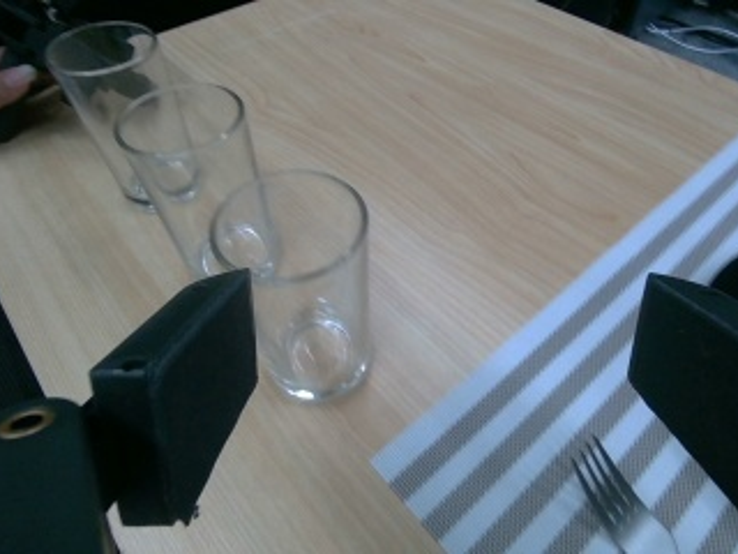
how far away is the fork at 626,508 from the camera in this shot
0.225 meters

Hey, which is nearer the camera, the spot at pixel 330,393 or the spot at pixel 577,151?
The spot at pixel 330,393

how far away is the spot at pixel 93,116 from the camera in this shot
0.304 meters

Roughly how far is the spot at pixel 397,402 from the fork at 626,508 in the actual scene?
0.119 meters

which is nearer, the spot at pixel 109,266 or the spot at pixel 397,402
The spot at pixel 397,402

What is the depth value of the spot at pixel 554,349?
0.283 meters

